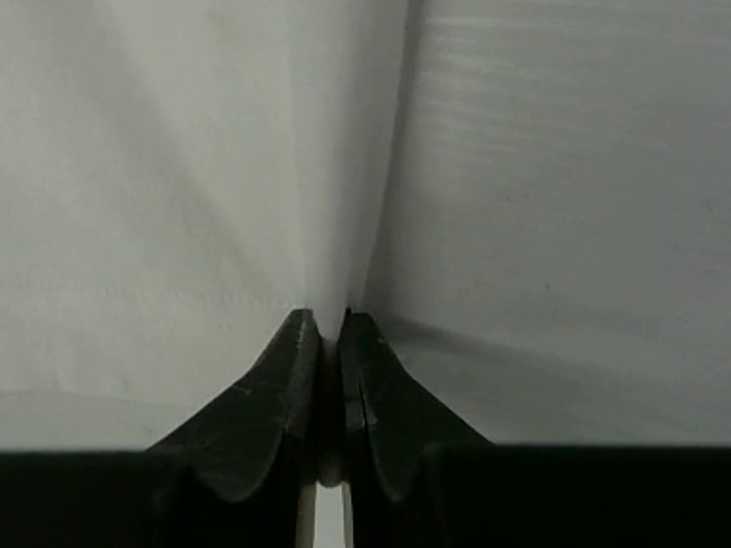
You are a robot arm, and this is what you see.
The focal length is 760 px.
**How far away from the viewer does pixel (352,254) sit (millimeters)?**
Close to 144 millimeters.

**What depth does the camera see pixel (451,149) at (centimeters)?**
Maybe 13.0 centimeters.

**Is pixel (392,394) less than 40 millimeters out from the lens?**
no

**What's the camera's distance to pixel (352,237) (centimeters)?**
14.2 centimeters, roughly.

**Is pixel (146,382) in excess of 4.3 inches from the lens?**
yes

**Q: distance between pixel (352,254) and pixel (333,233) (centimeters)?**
Close to 0.5 centimeters.

